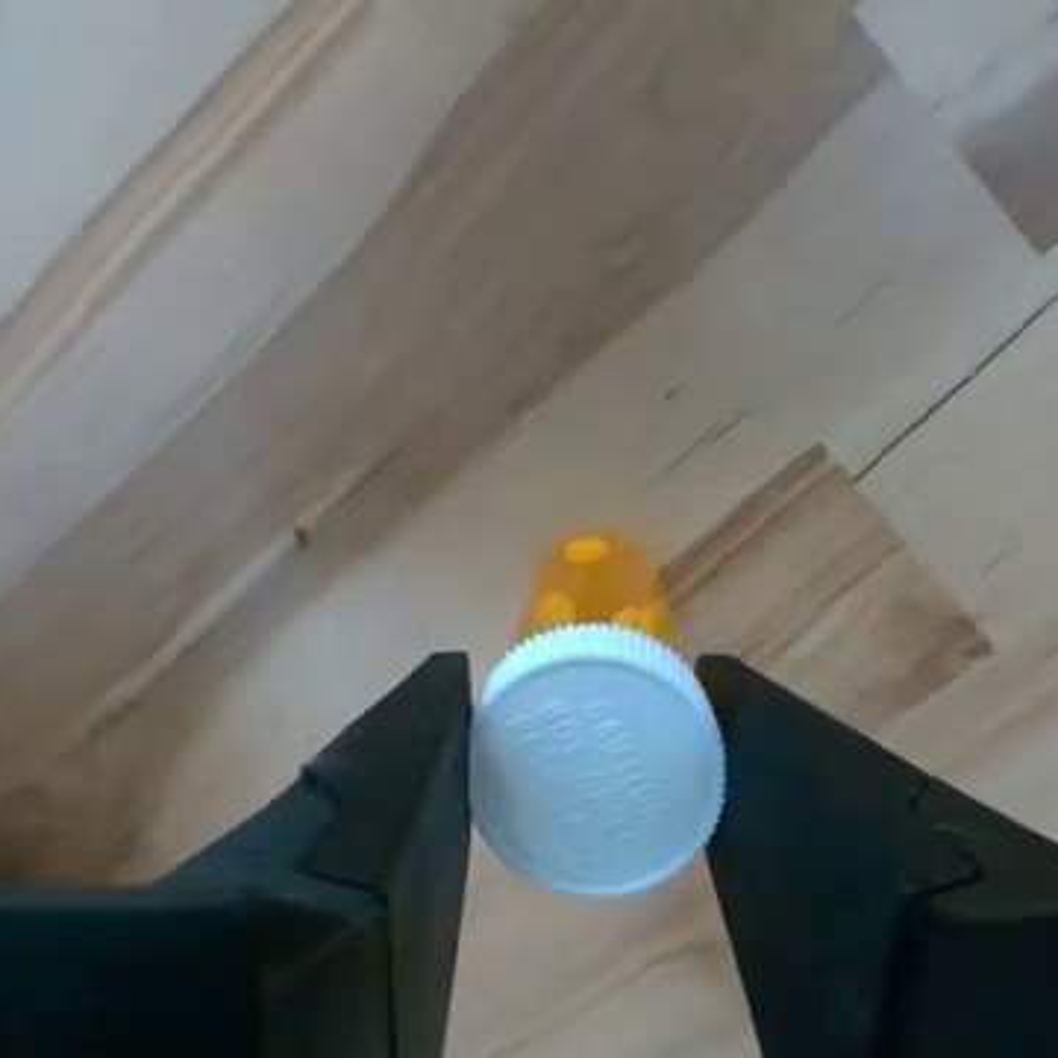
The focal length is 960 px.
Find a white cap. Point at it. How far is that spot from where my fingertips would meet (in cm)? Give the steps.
Where the fingertips would meet: pixel (600, 703), depth ~ 11.0 cm
White cap: pixel (601, 765), depth ~ 9.3 cm
Forward = object depth - fingertip depth = 9.3 - 11.0 = -1.7 cm
Right of the fingertips ~ -0.1 cm
Down from the fingertips ~ 0.3 cm
Distance = sqrt(forward**2 + right**2 + down**2) = sqrt((-1.7)**2 + (-0.1)**2 + 0.3**2) = 1.7 cm
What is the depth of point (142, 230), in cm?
14.8
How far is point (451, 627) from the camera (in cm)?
15.9
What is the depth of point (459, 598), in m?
0.157
